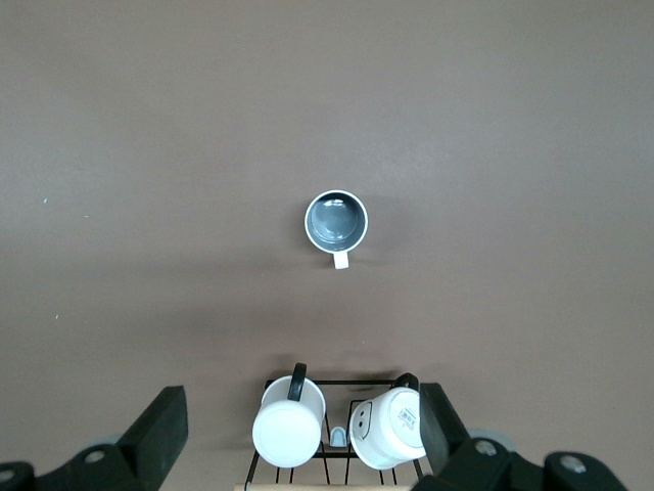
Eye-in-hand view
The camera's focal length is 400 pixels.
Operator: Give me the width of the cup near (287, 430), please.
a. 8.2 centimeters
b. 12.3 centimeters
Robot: a
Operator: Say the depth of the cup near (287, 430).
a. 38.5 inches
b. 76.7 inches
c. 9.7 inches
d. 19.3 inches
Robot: d
